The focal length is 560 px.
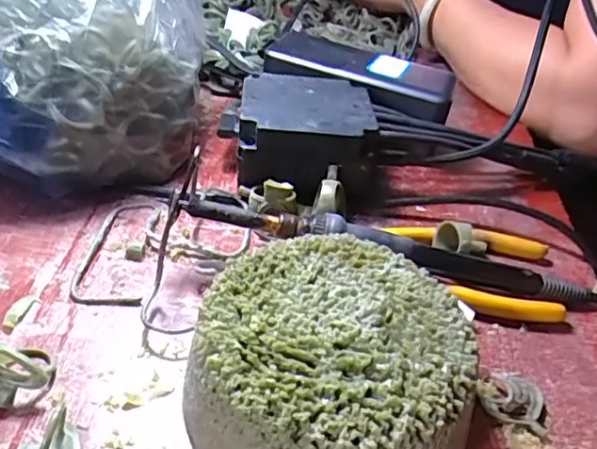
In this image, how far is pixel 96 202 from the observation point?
1.045 feet

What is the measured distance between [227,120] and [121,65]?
0.079 meters

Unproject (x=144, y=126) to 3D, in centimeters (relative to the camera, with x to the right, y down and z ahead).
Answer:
(-8.6, -5.4, 31.1)

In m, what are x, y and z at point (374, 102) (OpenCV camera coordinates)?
(0.047, -0.076, 0.350)

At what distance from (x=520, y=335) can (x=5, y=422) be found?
222 mm

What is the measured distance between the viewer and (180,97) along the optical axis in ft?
1.081

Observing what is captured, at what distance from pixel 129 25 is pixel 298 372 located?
0.195 m

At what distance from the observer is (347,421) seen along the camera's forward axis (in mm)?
171

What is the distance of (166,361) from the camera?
236 millimetres

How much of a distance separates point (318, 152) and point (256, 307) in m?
0.132

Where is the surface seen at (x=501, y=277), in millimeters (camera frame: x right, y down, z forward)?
(101, 27, 280)

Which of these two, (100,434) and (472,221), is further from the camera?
(472,221)

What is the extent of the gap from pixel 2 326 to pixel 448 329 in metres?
0.184

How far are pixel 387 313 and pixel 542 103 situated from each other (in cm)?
28.9

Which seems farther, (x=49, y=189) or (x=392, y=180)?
(x=392, y=180)

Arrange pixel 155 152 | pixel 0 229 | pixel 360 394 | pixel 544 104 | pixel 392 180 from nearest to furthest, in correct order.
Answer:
1. pixel 360 394
2. pixel 0 229
3. pixel 155 152
4. pixel 392 180
5. pixel 544 104

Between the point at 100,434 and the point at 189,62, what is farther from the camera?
the point at 189,62

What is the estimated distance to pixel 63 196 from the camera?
31.4 cm

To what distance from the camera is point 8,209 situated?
307 mm

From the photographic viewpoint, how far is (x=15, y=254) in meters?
0.276

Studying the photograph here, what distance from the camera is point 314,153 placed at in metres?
0.311

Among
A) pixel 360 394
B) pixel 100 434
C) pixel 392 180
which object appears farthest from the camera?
pixel 392 180

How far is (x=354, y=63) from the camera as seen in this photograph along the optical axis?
379 mm
